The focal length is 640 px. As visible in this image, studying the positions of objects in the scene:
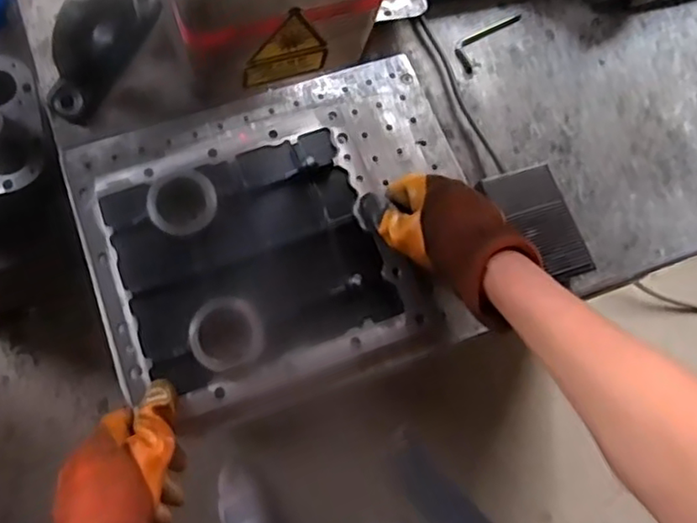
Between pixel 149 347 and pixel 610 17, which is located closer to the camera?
pixel 149 347

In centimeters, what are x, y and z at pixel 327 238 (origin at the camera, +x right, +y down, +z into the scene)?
(-2.0, -2.0, 52.5)

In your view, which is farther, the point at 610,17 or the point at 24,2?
the point at 610,17

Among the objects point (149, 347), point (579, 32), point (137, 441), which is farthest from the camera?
point (579, 32)

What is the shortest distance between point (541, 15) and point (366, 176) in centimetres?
27.4

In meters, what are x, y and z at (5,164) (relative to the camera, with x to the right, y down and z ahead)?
(-0.500, -0.139, 0.852)

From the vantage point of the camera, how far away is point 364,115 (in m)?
0.595

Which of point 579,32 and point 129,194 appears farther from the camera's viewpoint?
point 579,32

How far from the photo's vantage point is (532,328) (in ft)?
1.444

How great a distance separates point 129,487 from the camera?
409mm

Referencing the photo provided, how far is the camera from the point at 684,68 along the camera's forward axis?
684 millimetres

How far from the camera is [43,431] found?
116.0cm

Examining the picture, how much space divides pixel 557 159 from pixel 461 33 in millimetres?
155

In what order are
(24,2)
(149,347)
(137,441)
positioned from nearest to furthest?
(137,441) → (149,347) → (24,2)

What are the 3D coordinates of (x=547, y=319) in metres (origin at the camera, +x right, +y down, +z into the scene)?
(0.121, 0.033, 0.428)

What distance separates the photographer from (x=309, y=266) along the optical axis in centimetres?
52.4

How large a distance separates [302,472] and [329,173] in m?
0.807

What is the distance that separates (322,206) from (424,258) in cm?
9.6

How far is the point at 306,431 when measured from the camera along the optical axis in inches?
47.55

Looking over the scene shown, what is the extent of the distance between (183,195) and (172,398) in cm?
15.9

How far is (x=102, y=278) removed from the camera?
49.7 centimetres

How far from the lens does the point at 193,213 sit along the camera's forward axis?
511 millimetres

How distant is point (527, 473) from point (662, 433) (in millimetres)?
1010
